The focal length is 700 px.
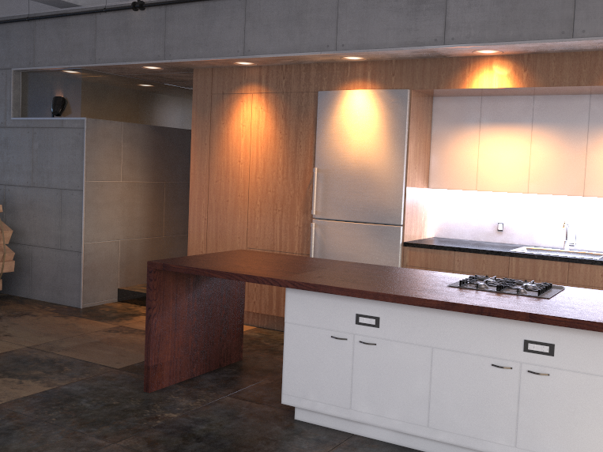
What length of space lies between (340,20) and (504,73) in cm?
150

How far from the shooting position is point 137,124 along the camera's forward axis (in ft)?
27.9

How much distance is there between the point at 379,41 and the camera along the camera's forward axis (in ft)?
19.5

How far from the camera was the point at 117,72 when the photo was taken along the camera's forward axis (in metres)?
8.23

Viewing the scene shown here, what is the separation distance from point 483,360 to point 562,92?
10.2ft

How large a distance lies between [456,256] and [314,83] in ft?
7.20

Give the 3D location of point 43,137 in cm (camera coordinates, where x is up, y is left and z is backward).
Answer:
(103, 299, -820)

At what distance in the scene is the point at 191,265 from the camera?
16.2 ft

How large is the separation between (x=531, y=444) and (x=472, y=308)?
0.81m

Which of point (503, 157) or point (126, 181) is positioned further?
point (126, 181)

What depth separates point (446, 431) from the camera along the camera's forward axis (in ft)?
13.4

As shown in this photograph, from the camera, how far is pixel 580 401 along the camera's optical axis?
12.1 feet

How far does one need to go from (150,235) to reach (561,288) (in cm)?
564

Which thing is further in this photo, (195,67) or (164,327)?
(195,67)

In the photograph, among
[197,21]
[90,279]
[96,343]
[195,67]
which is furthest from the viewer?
[90,279]

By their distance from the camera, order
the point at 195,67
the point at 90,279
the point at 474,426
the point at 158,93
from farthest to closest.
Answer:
the point at 158,93 > the point at 90,279 > the point at 195,67 > the point at 474,426

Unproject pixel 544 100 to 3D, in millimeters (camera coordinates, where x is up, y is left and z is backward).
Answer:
(1131, -2197, -6248)

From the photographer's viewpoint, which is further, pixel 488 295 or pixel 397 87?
pixel 397 87

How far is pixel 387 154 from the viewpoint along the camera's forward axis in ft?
21.1

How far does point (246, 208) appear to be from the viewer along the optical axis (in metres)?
7.35

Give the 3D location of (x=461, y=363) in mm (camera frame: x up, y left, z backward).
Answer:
(-793, -920, -4011)

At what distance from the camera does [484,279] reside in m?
4.78

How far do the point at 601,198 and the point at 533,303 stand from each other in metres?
2.75
